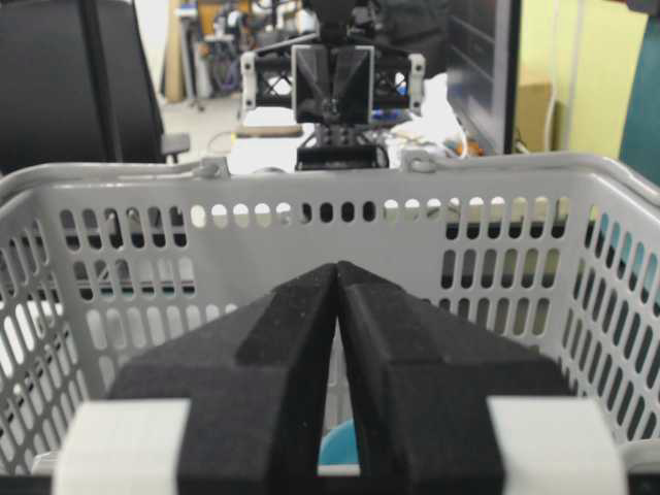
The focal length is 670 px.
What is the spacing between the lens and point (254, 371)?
0.09m

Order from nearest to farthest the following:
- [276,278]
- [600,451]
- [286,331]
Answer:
[600,451], [286,331], [276,278]

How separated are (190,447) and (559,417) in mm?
44

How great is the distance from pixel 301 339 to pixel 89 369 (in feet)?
1.40

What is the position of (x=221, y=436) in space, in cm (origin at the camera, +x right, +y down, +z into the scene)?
(-1.2, 2.1, 7.9)

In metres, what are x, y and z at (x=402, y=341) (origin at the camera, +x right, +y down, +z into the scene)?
(0.011, 0.012, 0.099)

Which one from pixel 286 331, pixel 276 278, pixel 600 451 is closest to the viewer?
pixel 600 451

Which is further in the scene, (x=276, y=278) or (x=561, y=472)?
(x=276, y=278)

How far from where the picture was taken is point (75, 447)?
8.0 centimetres

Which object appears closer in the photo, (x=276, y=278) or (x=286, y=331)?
(x=286, y=331)

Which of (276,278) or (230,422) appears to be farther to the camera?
(276,278)

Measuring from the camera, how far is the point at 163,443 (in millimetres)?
80

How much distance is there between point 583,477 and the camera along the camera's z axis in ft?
0.26

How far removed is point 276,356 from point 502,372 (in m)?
0.03

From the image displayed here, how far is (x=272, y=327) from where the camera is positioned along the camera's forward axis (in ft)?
0.35

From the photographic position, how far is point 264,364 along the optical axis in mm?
91

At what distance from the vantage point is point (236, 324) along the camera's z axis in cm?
10.7

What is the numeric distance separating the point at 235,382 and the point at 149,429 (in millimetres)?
12

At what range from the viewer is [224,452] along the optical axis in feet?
0.26

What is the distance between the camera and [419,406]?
8.2 cm

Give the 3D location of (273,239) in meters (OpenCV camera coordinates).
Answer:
(-0.036, -0.012, 0.462)

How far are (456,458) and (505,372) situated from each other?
0.042 ft
